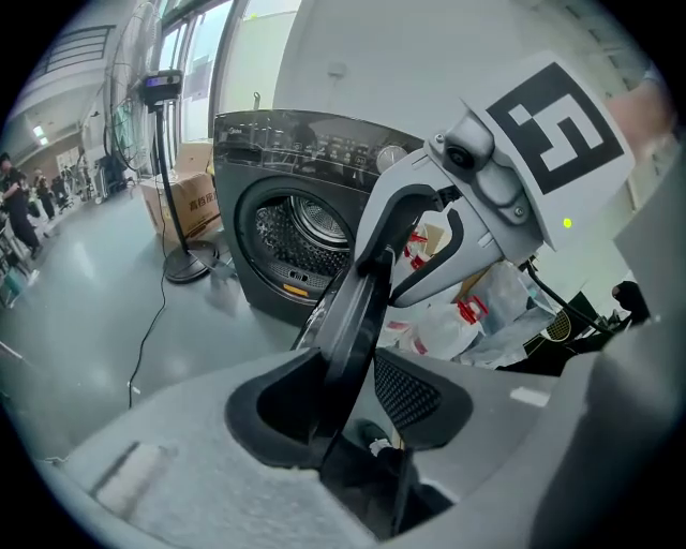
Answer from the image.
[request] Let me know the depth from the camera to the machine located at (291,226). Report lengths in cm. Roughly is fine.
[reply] About 62 cm.
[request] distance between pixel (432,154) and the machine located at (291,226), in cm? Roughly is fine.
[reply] About 60 cm.
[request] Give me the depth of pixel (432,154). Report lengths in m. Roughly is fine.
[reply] About 0.09 m.
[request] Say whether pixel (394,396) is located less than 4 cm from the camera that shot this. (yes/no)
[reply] No.
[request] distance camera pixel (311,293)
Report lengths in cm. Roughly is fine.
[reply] About 61 cm.
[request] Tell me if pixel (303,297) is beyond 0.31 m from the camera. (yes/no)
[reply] Yes.
